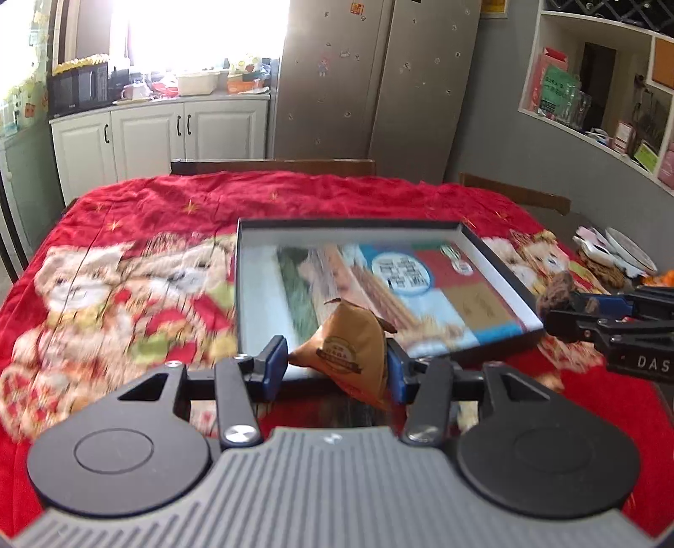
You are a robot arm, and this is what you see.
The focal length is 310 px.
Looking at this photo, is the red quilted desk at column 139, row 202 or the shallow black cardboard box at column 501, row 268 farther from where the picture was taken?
The red quilted desk.
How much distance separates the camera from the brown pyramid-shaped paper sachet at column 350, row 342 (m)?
0.129 m.
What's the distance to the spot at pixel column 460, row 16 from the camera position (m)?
1.039 m.
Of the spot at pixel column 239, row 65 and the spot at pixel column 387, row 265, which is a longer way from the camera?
The spot at pixel column 239, row 65.
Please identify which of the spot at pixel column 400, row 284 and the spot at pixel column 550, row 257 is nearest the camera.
The spot at pixel column 400, row 284.
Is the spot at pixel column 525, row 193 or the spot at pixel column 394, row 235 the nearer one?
The spot at pixel column 394, row 235.
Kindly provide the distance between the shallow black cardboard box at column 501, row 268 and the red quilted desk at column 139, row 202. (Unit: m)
0.539 m.
